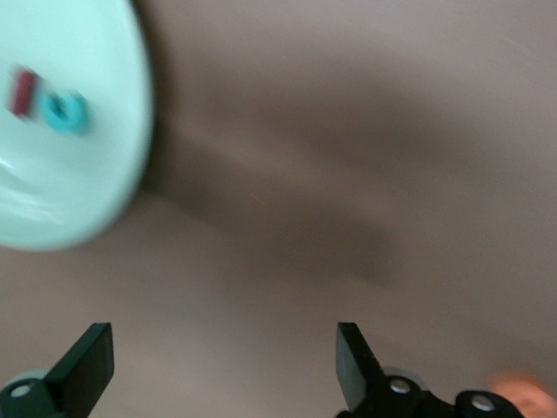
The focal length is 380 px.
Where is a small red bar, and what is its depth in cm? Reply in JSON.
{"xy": [25, 77], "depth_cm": 20.2}
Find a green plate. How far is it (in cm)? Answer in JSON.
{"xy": [23, 185], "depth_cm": 23.0}
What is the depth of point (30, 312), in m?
0.287
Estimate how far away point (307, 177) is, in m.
0.195
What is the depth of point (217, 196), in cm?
21.0
